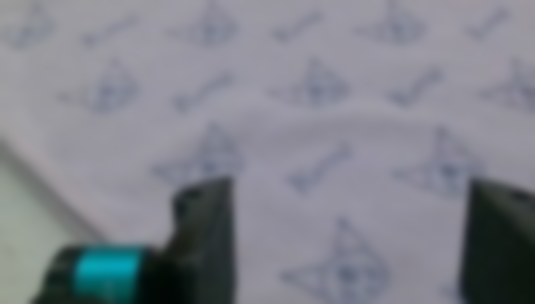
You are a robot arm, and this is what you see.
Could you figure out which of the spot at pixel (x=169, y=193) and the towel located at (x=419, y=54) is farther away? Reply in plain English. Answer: In terms of distance to the camera, between the spot at pixel (x=169, y=193) and the towel located at (x=419, y=54) the larger belongs to the towel located at (x=419, y=54).
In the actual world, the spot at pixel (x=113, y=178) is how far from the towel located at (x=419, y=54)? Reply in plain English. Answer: The towel located at (x=419, y=54) lies at a distance from the spot at pixel (x=113, y=178) of about 135 millimetres.
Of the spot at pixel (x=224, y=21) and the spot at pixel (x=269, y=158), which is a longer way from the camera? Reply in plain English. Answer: Of the spot at pixel (x=224, y=21) and the spot at pixel (x=269, y=158), the camera is farther from the spot at pixel (x=224, y=21).
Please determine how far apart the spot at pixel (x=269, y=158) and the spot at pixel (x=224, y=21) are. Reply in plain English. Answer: The spot at pixel (x=224, y=21) lies at a distance from the spot at pixel (x=269, y=158) of about 87 millimetres.
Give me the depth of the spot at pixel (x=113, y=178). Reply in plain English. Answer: The spot at pixel (x=113, y=178) lies at roughly 198 millimetres from the camera.
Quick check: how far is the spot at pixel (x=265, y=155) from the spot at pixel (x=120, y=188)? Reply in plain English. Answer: Measured in 3D, the distance from the spot at pixel (x=265, y=155) to the spot at pixel (x=120, y=188) is 52 millimetres.
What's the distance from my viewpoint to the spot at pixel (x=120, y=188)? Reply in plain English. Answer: The distance from the camera to the spot at pixel (x=120, y=188) is 195 millimetres.
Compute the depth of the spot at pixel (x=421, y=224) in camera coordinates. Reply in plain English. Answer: As far as I can tell, the spot at pixel (x=421, y=224) is 177 millimetres from the camera.
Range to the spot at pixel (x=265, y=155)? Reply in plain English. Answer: The range from the camera to the spot at pixel (x=265, y=155) is 201 millimetres.
